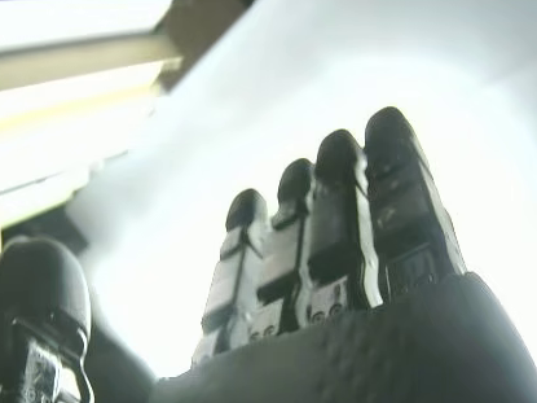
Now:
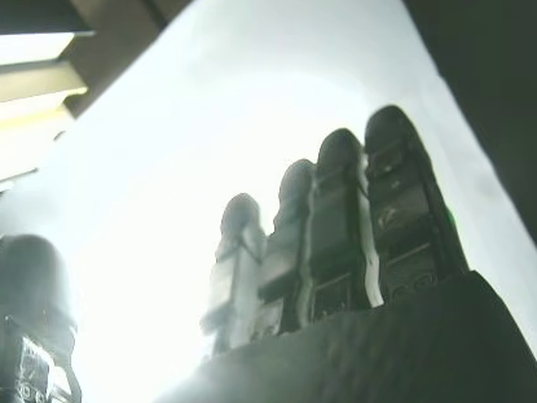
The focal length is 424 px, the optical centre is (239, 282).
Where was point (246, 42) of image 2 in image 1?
[350, 3]
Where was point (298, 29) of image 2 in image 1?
out of view
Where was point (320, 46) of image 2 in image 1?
[437, 2]
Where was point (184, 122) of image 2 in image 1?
[276, 96]
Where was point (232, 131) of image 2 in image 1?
[329, 104]
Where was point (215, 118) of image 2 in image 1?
[311, 90]
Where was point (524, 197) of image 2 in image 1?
out of view
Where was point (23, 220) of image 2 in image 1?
[110, 203]
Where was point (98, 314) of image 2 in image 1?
[180, 298]
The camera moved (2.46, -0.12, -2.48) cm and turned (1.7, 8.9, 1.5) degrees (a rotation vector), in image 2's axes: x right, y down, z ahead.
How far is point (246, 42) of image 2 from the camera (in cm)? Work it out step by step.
In image 1: (350, 3)
Lens distortion: small
With the camera's turn undone = (350, 3) rotated by (-1.7, -8.9, -1.5) degrees = (274, 26)
Shift in x = 274 - 246 = 28 px
Pixels from centre = 274 - 239 = 35 px
Depth = (focal length × move right - pixels from centre × move ahead) / shift = (424 × 2.46 - 35 × (-2.48)) / 28 = (1043.04 - (-86.8)) / 28 = 1129.84 / 28 = 40.4 cm
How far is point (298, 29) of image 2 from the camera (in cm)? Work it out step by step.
In image 1: out of view, so can't triangulate
Estimated depth ≈ 39.1 cm
